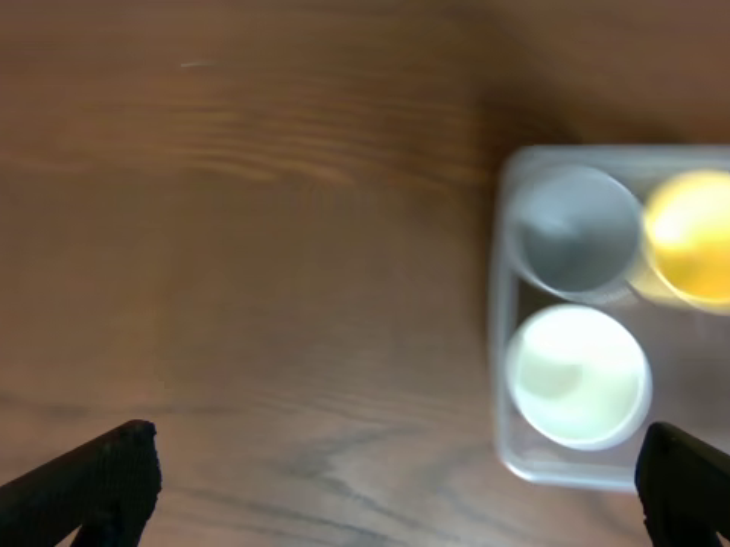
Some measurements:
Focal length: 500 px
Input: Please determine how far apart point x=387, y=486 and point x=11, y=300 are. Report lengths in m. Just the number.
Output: 0.336
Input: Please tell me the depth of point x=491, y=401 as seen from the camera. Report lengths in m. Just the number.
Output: 0.359
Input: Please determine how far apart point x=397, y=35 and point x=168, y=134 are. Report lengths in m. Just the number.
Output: 0.202
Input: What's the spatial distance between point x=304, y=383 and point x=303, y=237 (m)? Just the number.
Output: 0.112
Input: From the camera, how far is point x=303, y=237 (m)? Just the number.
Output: 0.388
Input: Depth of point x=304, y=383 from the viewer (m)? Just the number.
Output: 0.377
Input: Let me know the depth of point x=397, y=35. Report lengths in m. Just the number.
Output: 0.392
